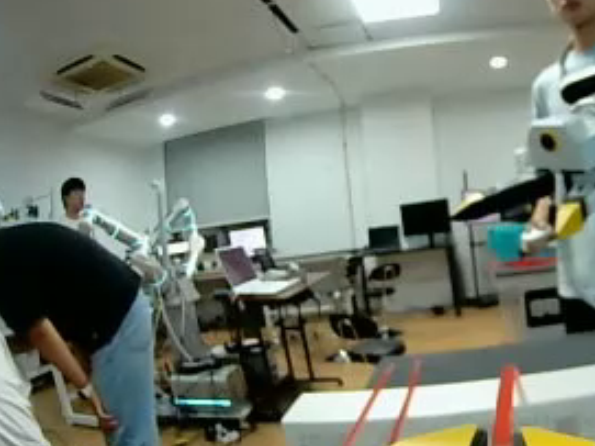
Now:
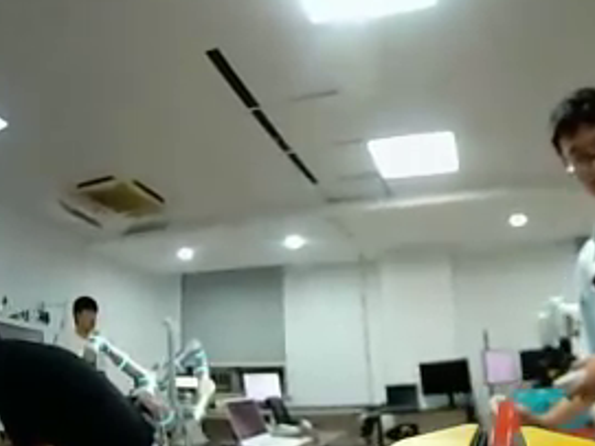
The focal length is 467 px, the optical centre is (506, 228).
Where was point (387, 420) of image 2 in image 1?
[370, 262]
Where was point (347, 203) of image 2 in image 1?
[328, 49]
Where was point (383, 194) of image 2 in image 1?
[363, 39]
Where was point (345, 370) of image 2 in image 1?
[328, 216]
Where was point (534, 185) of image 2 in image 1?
[516, 27]
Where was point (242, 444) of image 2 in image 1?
[234, 291]
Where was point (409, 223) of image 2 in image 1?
[390, 66]
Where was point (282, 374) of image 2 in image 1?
[266, 227]
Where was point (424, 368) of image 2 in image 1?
[405, 209]
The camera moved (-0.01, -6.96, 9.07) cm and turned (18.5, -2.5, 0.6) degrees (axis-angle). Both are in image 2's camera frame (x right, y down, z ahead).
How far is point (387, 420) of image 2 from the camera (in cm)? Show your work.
Match in image 1: (370, 262)
Lens distortion: too large to triangulate
Depth ~ 393.6 cm
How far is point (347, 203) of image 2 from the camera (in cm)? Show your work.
Match in image 1: (328, 49)
Lens distortion: too large to triangulate
Depth ~ 384.0 cm
